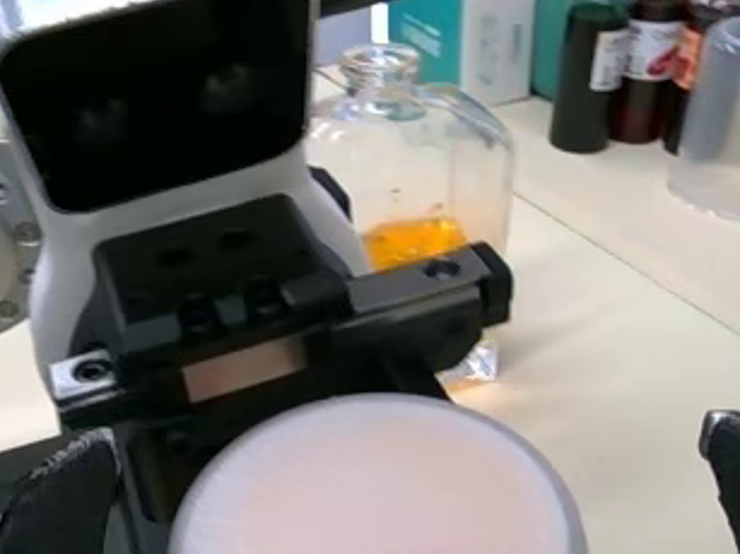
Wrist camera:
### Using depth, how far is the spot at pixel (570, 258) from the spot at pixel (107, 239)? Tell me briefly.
It comes to 15.0 inches.

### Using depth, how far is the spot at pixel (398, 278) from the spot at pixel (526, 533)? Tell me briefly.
It comes to 2.7 inches.

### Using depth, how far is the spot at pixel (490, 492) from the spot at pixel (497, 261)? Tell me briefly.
It comes to 2.7 inches.

